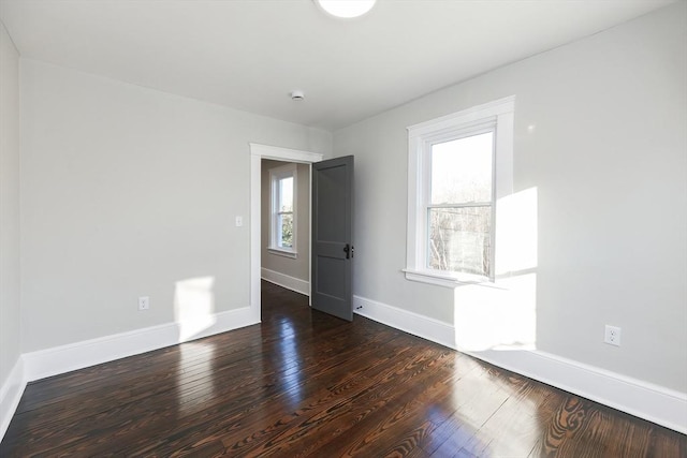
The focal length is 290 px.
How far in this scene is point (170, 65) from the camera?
2.43 m

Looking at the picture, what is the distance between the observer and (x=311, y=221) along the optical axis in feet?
13.7

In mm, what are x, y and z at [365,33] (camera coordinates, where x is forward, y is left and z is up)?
(2021, -153, 1355)

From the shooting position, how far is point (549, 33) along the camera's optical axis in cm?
204

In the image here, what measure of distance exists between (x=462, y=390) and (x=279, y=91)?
309 centimetres

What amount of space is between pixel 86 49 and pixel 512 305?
3918mm

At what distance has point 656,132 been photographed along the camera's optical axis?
6.01 feet

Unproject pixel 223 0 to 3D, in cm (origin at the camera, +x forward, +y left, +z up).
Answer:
(171, 70, 134)

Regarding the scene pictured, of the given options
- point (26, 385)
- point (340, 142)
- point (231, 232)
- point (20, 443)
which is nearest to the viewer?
point (20, 443)

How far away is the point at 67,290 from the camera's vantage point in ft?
8.06

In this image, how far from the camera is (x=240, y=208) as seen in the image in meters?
3.46

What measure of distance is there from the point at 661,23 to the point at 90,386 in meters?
4.65

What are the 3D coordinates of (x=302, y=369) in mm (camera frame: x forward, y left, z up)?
(2459, 349, -1187)

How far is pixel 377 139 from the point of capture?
3.63 m

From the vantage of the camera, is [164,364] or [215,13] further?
[164,364]

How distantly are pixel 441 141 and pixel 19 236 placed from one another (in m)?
3.73

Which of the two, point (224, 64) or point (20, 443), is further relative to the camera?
point (224, 64)

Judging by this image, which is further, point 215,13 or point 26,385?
point 26,385

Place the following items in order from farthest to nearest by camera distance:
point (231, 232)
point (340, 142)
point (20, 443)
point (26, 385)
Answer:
point (340, 142), point (231, 232), point (26, 385), point (20, 443)

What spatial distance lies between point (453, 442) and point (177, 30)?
10.3 feet

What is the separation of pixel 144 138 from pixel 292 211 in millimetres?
2682

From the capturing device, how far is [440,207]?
3.07 meters

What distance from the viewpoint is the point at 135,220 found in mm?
2779
